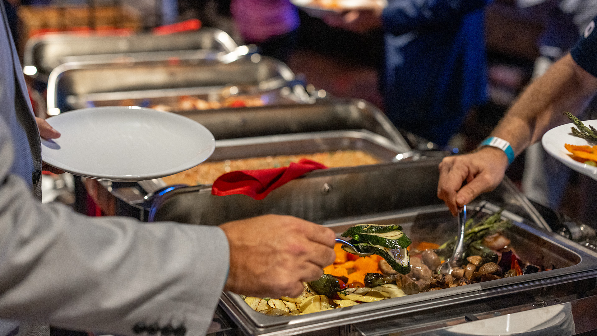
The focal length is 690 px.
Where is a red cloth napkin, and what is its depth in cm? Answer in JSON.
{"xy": [261, 180], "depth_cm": 101.9}
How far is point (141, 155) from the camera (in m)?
0.92
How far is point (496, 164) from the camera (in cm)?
100.5
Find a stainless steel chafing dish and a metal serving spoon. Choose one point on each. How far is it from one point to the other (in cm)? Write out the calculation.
Stainless steel chafing dish: pixel (274, 140), depth ≈ 144.5 cm
Metal serving spoon: pixel (457, 247), depth ≈ 96.1 cm
Offset across the image ≈ 32.0 cm
Depth offset = 144.5 - 96.1 = 48.4 cm
Total distance = sqrt(offset across the image^2 + depth offset^2) = sqrt(32.0^2 + 48.4^2) = 58.0 cm
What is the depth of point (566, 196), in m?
1.08
